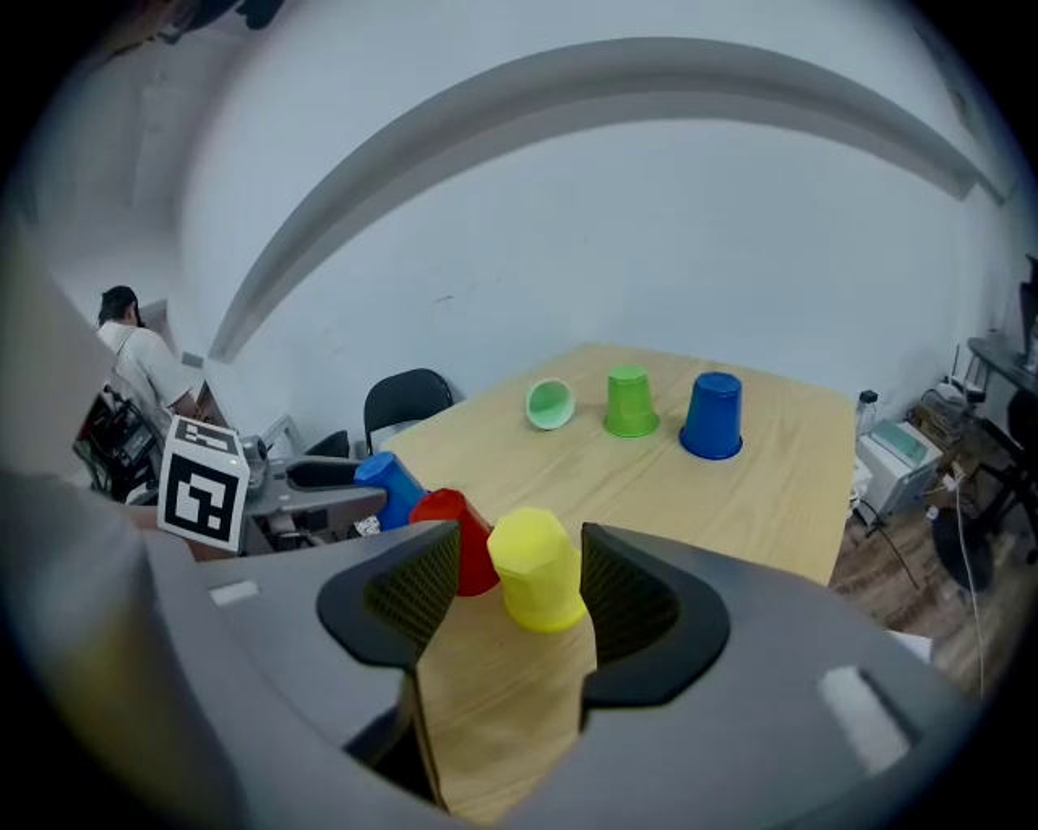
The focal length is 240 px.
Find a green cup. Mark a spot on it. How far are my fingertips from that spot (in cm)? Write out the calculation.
Where the fingertips would meet: at (505, 520), depth ≈ 10.7 cm
Green cup: at (633, 415), depth ≈ 27.8 cm
Forward = object depth - fingertip depth = 27.8 - 10.7 = 17.1 cm
Right of the fingertips ≈ 14.2 cm
Down from the fingertips ≈ -4.0 cm
Distance = √(forward² + right² + down²) = √(17.1² + 14.2² + (-4.0)²) = 22.6 cm
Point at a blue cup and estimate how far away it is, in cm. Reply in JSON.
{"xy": [711, 433], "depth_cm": 21.3}
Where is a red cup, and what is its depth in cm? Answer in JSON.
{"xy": [477, 574], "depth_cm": 17.0}
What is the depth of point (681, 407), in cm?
30.7
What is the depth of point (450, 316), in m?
0.74
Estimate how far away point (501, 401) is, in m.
0.49
